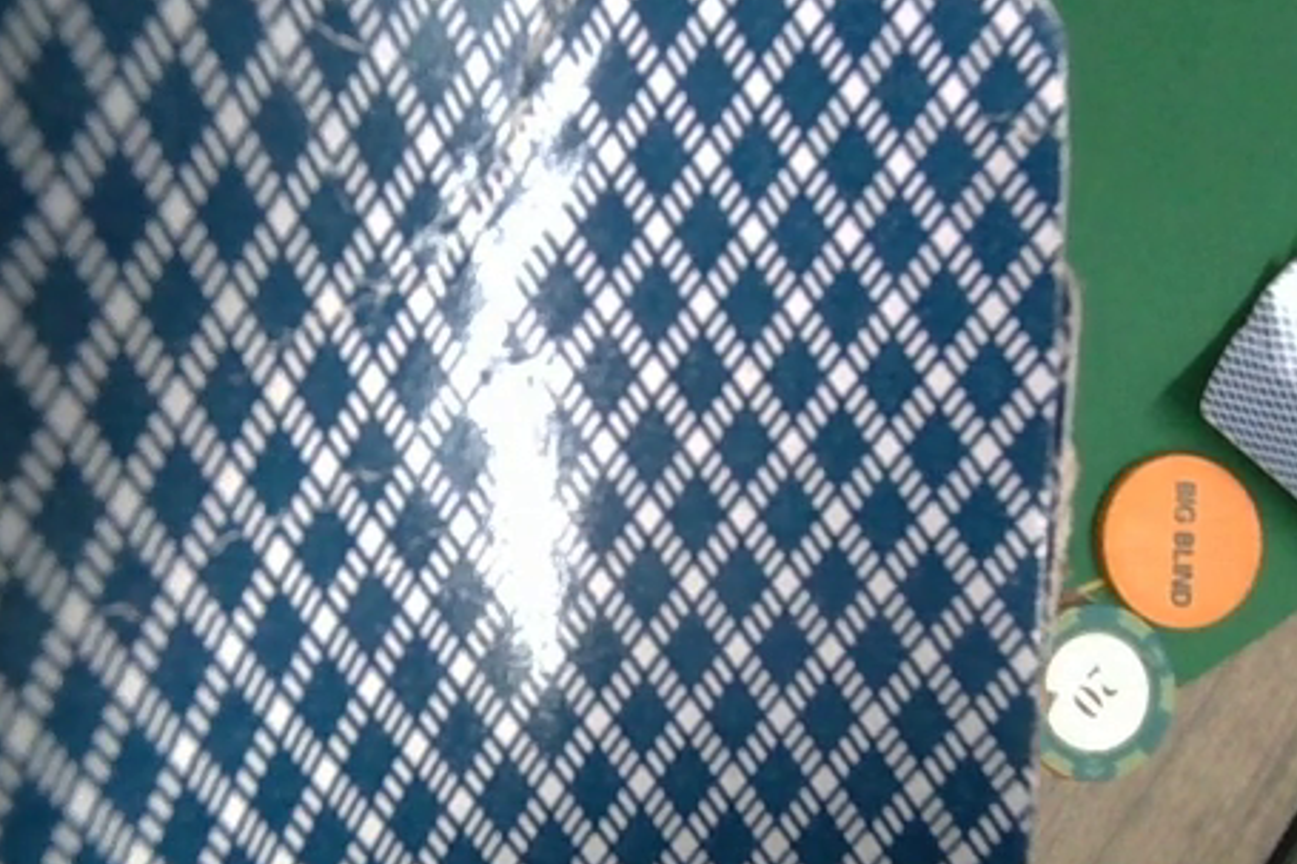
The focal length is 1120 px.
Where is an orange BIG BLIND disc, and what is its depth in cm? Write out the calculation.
Position in the image: (1178, 526)
Opposite edges: (1180, 454), (1180, 628)
Size in the image = 628 − 454 = 174 px
Actual size ≈ 4.8 cm
Depth = focal length × actual size ÷ size in the image = 1120 × 4.8 ÷ 174 = 30.9 cm
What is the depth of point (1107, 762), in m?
0.250
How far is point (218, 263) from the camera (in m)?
0.047
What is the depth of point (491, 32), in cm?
5.0
